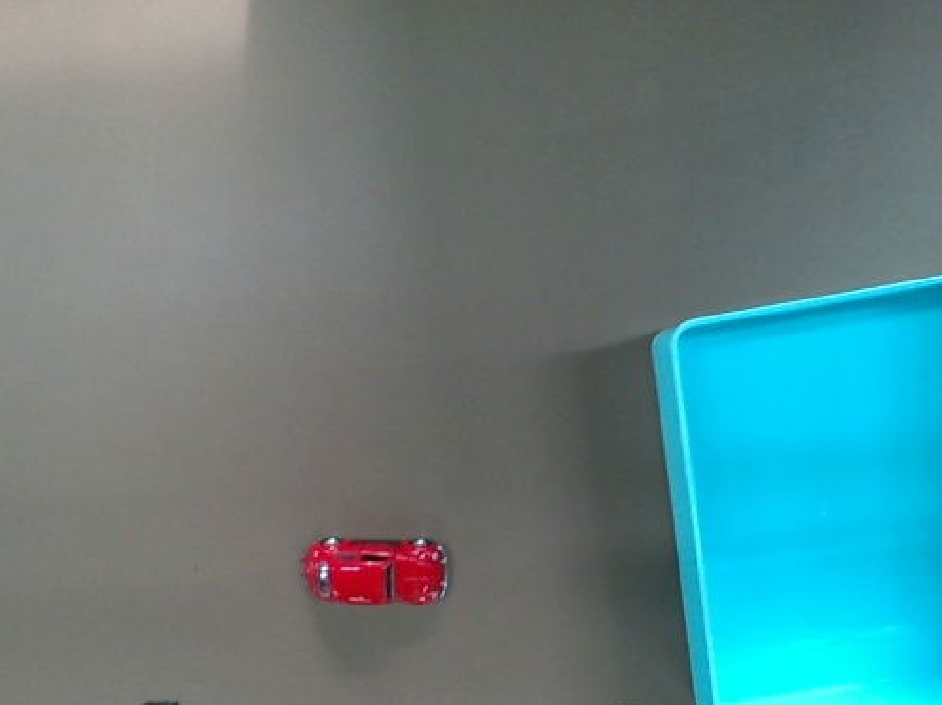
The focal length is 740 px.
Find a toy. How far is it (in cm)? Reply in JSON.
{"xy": [376, 569], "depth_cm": 51.3}
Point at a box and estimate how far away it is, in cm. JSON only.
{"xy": [671, 455], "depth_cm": 50.9}
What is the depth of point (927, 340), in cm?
50.9
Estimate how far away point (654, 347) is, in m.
0.506
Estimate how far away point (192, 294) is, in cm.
52.4
